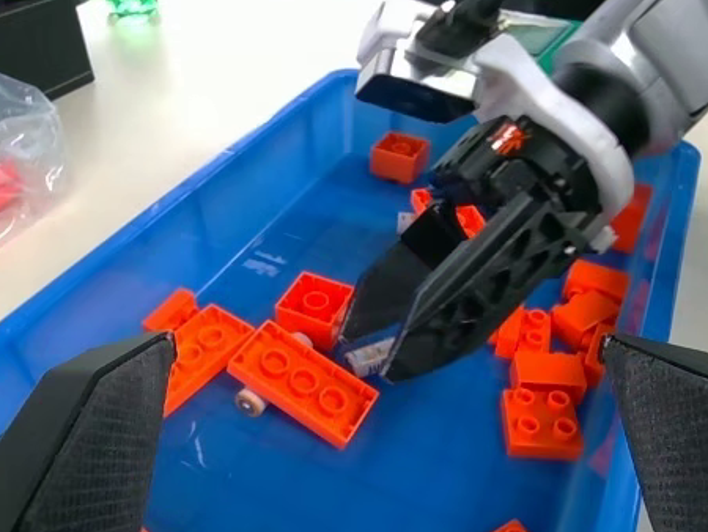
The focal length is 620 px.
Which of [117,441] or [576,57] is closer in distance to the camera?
[117,441]

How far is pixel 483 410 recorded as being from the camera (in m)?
0.271

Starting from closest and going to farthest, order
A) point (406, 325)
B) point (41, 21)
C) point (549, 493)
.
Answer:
point (406, 325) → point (549, 493) → point (41, 21)

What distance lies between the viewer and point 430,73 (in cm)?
22.2

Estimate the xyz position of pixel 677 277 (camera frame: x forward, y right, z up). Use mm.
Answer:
(260, 134, -5)

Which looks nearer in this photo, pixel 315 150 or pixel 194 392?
pixel 194 392

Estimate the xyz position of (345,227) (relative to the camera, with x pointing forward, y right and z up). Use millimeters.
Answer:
(376, -5, 22)

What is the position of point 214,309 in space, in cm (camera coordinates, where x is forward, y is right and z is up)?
(29.7, -6.7, -2.1)

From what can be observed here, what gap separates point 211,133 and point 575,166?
324mm

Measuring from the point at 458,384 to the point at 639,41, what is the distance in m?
0.154

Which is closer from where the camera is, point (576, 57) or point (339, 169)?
point (576, 57)

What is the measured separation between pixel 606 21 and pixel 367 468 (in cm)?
19.2

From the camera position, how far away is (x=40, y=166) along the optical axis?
367 millimetres

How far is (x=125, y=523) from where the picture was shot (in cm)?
7.6

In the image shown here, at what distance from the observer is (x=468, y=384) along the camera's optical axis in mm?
282

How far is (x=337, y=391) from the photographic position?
0.260 meters

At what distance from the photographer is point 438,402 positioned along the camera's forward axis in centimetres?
27.4

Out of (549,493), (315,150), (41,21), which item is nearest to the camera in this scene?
(549,493)

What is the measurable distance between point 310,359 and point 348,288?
5.0 cm

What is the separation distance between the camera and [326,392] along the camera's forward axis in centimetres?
26.1

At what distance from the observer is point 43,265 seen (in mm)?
352

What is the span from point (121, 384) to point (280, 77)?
20.80 inches

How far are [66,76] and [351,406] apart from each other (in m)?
0.426
